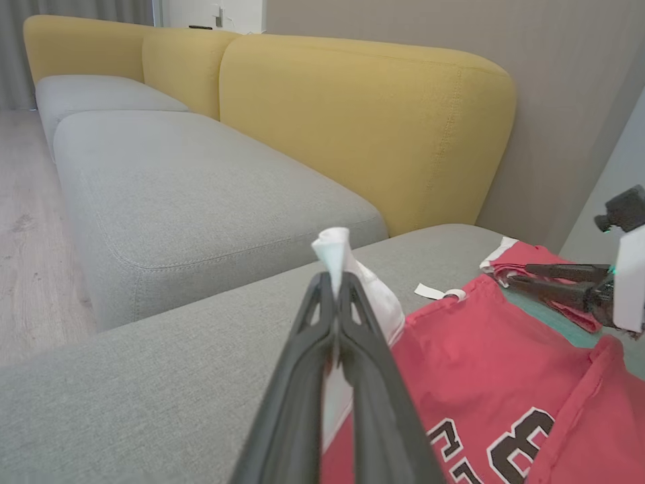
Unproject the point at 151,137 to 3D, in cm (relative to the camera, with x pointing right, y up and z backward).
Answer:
(-47.1, 28.8, -92.4)

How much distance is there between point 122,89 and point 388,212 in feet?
5.300

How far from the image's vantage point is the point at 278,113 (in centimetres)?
110.8

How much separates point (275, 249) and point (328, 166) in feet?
1.493

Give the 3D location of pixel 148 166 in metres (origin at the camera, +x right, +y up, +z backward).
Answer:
(-0.377, 0.164, -0.724)

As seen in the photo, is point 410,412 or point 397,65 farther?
point 397,65

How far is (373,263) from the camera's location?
0.466 meters

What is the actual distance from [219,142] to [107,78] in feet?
5.040

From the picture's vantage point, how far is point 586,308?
0.354 m

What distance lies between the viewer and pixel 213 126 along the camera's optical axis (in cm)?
120.8

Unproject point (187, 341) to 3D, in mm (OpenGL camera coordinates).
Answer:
(-127, -93, -306)

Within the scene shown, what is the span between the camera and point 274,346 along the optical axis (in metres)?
0.301

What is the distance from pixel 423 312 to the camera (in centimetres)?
33.4

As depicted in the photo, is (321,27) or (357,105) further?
(321,27)

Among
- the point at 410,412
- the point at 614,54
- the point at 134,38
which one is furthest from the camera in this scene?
the point at 134,38

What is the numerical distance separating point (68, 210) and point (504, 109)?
1.032m

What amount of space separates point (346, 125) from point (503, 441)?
0.787 meters

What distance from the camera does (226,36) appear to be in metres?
1.424

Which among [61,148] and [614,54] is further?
[61,148]

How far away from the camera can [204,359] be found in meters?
0.284

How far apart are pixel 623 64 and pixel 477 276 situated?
611 mm

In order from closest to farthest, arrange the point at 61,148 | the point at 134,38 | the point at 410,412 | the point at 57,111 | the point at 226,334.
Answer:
the point at 410,412 < the point at 226,334 < the point at 61,148 < the point at 57,111 < the point at 134,38

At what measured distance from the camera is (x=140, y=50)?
215.8 centimetres
